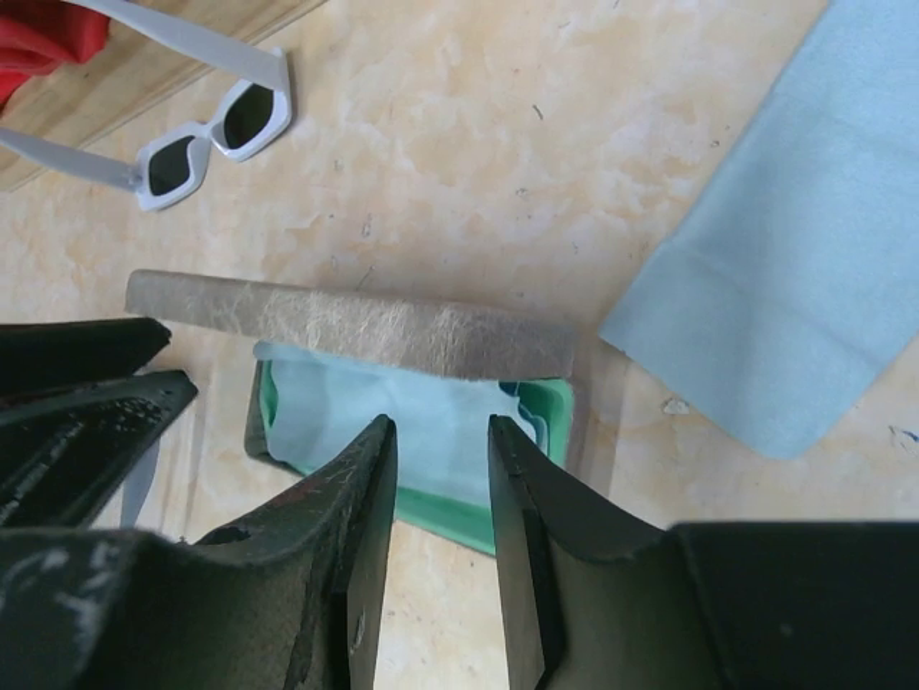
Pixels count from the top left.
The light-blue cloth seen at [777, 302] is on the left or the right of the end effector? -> Right
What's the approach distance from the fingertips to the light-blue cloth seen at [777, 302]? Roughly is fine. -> 3 centimetres
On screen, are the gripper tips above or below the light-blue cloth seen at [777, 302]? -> Below
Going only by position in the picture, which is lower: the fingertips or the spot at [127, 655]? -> The spot at [127, 655]
